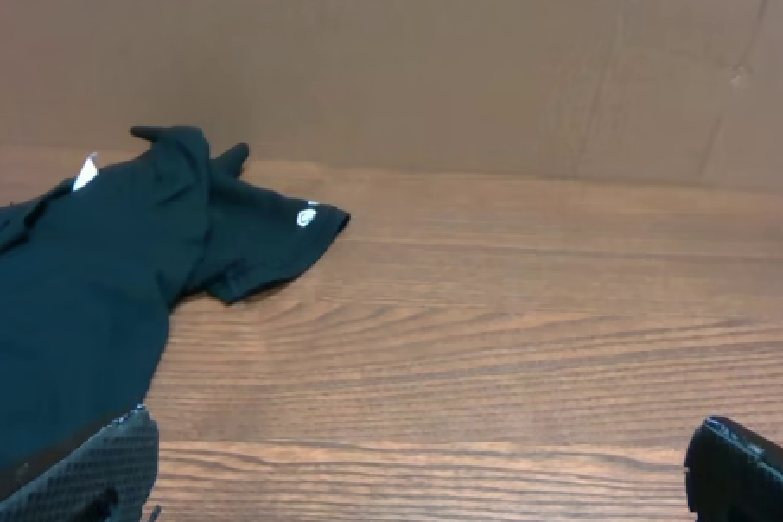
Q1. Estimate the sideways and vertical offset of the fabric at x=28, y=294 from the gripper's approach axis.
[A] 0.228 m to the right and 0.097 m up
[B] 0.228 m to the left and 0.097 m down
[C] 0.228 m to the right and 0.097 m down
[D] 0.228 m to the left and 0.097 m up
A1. [B]

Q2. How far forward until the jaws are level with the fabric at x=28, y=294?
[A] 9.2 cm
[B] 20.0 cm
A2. [B]

